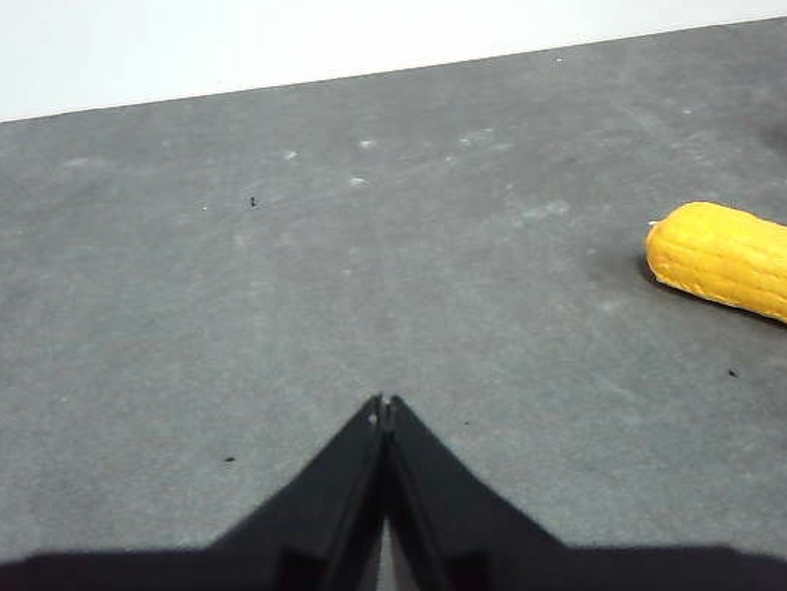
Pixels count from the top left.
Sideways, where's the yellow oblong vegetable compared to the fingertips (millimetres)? Probably 162 mm to the right.
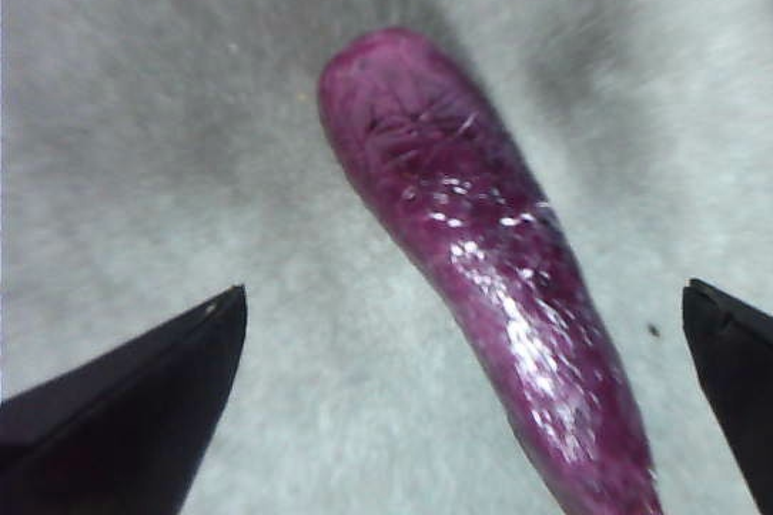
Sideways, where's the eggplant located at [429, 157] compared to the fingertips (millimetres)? Probably 9 mm to the left.
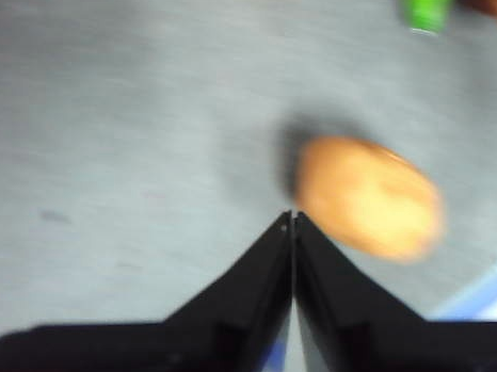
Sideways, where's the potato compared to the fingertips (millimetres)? Probably 35 mm to the right.
